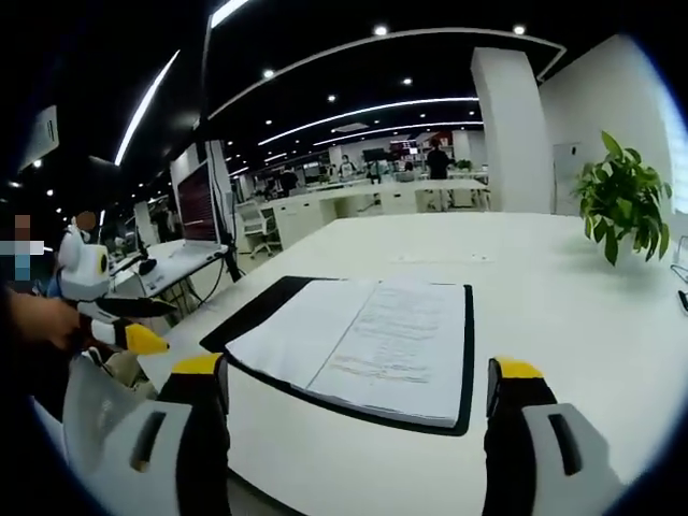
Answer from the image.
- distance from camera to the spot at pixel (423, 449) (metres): 0.16
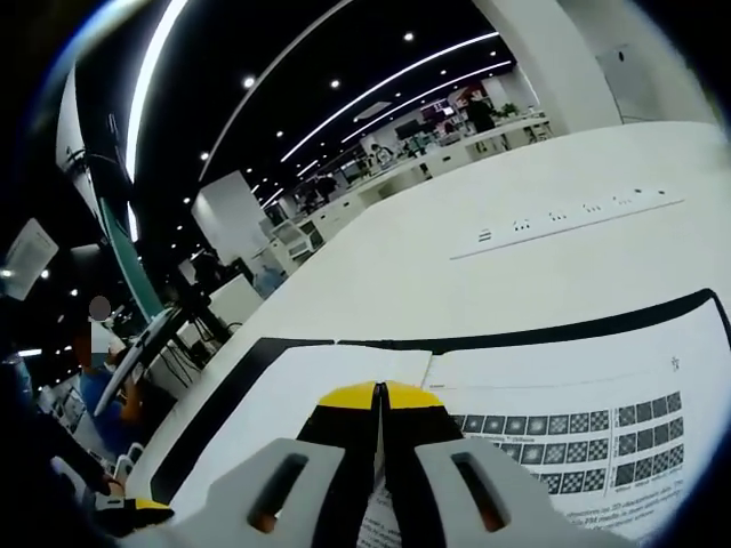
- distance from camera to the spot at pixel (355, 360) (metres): 0.17
